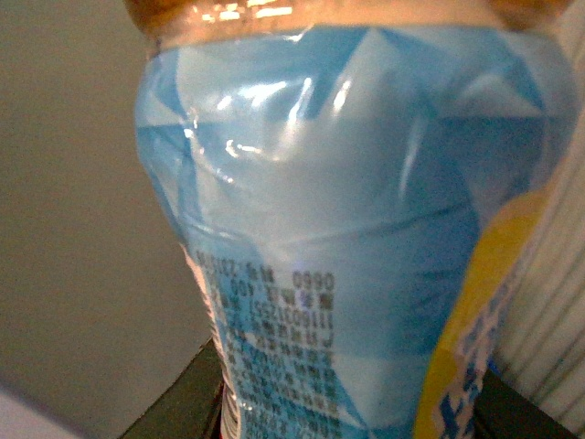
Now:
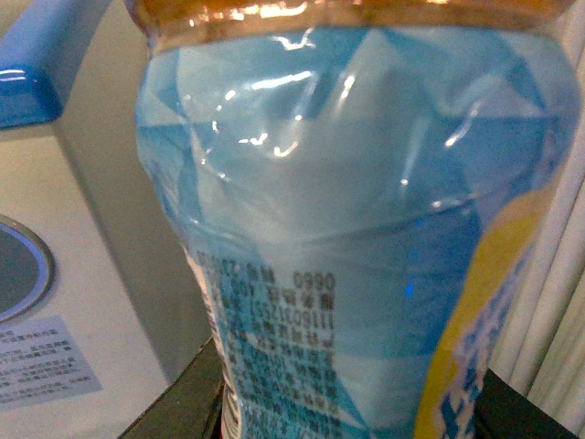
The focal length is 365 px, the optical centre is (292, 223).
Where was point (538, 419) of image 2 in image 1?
on the gripper
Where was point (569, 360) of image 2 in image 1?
out of view
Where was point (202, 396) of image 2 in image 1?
on the gripper
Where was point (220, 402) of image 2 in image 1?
on the gripper
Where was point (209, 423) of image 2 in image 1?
on the gripper
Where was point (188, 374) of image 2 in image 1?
on the gripper
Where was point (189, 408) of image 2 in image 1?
on the gripper
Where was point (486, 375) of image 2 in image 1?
on the gripper
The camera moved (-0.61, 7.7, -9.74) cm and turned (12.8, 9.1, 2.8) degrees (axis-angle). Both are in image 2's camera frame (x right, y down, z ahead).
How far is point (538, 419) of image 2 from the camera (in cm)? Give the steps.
In image 1: it moves with the camera, so can't triangulate
Depth ≈ 6.3 cm
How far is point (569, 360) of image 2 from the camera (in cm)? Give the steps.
In image 1: out of view, so can't triangulate
Depth ≈ 35.5 cm
